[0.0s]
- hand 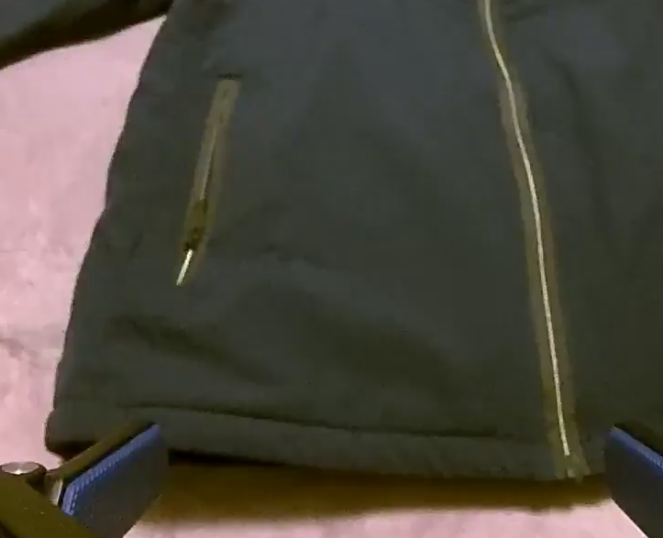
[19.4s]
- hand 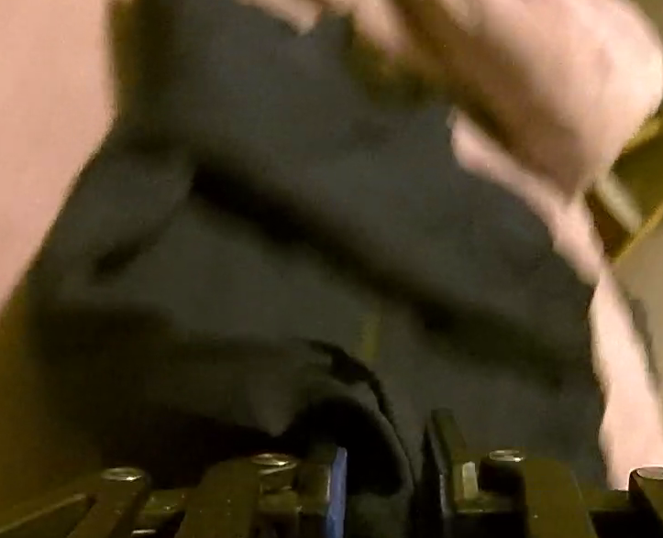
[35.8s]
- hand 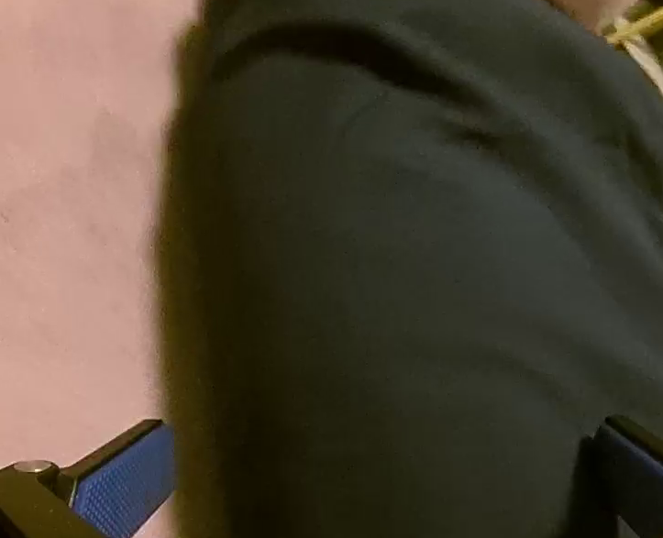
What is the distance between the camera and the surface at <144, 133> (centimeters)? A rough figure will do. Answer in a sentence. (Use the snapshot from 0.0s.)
Its depth is about 38 centimetres.
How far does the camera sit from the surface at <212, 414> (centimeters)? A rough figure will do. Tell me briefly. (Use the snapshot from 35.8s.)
20 centimetres.
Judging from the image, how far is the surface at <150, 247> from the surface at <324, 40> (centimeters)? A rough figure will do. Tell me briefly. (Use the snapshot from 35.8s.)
Around 9 centimetres, point to point.
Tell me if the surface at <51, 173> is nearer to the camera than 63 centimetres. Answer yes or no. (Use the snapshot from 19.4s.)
yes
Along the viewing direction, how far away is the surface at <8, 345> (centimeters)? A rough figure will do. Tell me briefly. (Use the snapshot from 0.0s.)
Roughly 35 centimetres from the viewpoint.
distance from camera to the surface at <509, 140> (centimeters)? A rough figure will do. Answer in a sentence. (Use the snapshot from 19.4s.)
The depth is 89 centimetres.
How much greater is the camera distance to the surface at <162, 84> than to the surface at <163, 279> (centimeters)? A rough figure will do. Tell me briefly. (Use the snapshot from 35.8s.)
About 4 centimetres further away.
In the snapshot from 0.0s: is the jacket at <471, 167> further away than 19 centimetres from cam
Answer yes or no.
yes
